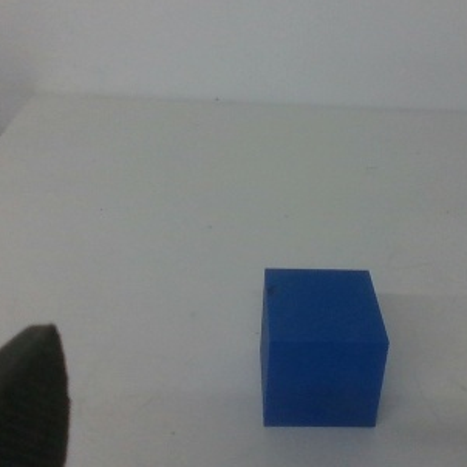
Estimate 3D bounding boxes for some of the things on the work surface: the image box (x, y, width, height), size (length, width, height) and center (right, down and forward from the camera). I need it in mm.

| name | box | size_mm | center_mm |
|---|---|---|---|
| blue cube | [260, 269, 128, 158] | [51, 47, 55] | [38, 55, 321] |

